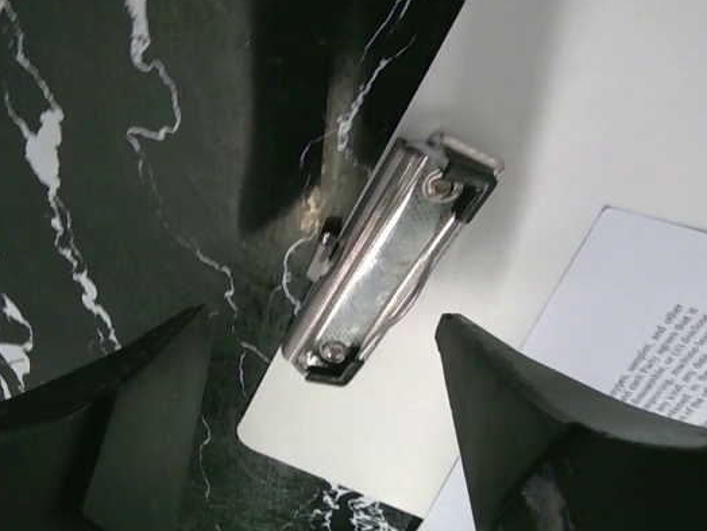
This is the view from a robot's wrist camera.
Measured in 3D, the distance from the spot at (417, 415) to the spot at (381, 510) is 2.8 inches.
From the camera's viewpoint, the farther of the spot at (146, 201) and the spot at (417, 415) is the spot at (417, 415).
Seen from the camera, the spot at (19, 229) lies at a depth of 7.0 inches.
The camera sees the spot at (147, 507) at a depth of 3.8 inches.
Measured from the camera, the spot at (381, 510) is 9.8 inches away.
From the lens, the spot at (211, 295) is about 7.2 inches away.
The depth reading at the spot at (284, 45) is 5.2 inches.
